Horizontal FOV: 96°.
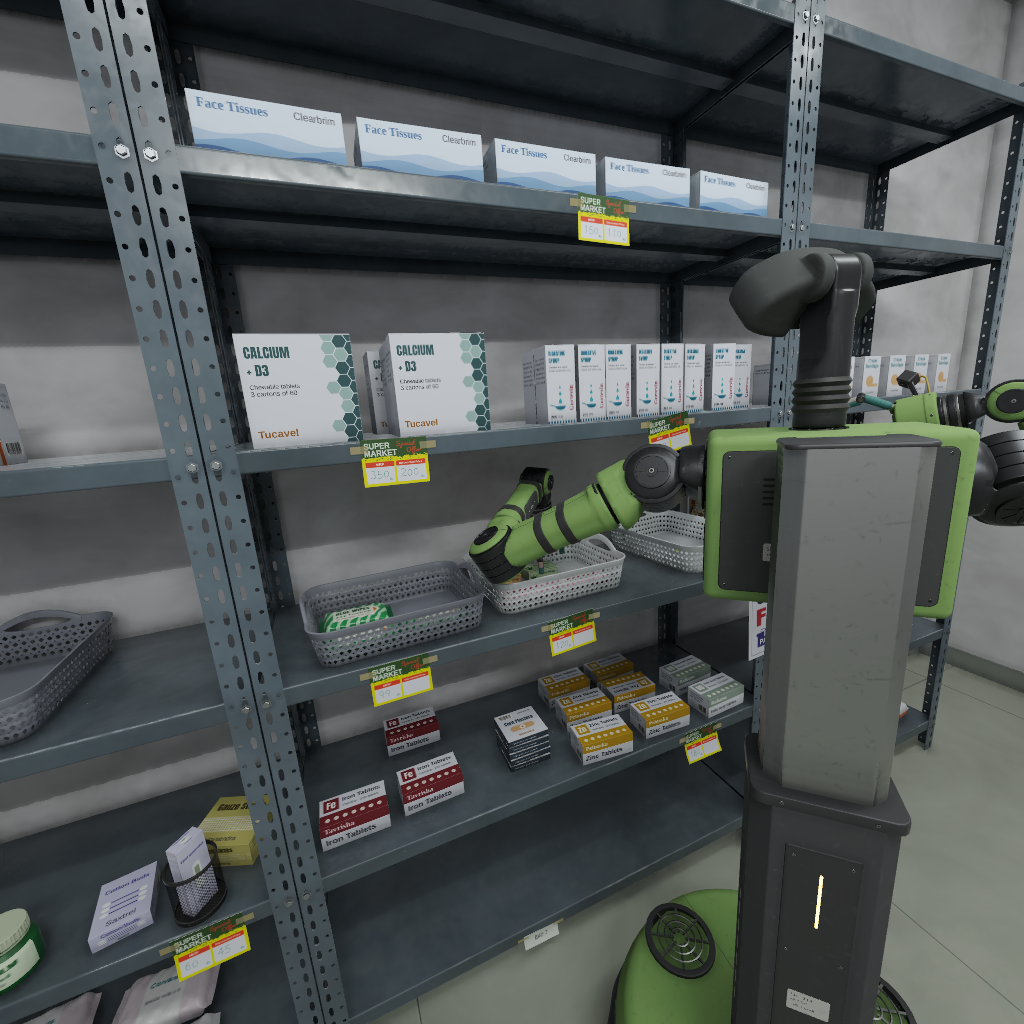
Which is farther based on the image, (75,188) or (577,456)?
(577,456)

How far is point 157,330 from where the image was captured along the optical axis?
2.035 feet

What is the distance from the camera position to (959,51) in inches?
65.22

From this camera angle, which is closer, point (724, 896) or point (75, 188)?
point (75, 188)

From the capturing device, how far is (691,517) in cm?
141.5

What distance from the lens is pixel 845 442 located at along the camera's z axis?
0.447 m

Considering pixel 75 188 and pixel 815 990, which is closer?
pixel 815 990

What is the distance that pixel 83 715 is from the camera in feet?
2.412

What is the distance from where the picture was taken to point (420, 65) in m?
1.000

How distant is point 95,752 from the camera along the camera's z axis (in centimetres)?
68.5

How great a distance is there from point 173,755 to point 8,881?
11.95 inches

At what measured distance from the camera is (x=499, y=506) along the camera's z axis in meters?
1.293

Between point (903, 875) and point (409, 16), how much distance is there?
7.827 feet

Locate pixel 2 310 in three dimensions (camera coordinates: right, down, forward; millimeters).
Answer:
(-943, -373, 842)

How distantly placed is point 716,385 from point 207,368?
1009 mm

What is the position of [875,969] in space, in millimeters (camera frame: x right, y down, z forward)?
(440, 554, 550)

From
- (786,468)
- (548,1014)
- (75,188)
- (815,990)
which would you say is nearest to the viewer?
(786,468)

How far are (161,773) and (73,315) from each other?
1.026 meters

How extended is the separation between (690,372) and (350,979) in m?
1.557

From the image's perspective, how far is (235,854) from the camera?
0.895 metres

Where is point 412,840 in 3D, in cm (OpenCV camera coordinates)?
(-20.3, 67.1, 92.9)

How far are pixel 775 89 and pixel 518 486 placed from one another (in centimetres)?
119.5

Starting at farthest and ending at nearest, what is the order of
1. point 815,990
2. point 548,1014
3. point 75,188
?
point 548,1014
point 75,188
point 815,990
